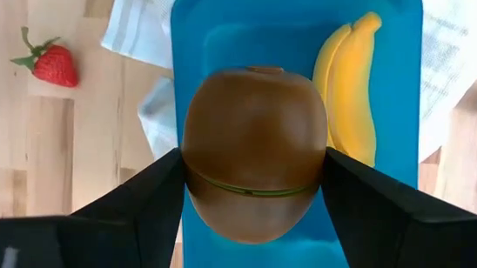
1. Suppose something hits the brown round fruit at pixel x=255, y=150 on the side next to the yellow banana. Does the brown round fruit at pixel x=255, y=150 move right or left in the image?
A: left
B: right
A
2. If you number the objects in this photo along a horizontal line so that the yellow banana gets a larger number than the brown round fruit at pixel x=255, y=150, do you start counting from the right or left?
A: right
B: left
B
3. If someone denied that the yellow banana is farther from the camera than the brown round fruit at pixel x=255, y=150, would they be wrong or right?
A: right
B: wrong
B
4. In a Cartesian frame with y pointing up over the image, would subtracting the y of the yellow banana from the y of the brown round fruit at pixel x=255, y=150 give a positive or negative number?
A: negative
B: positive
A
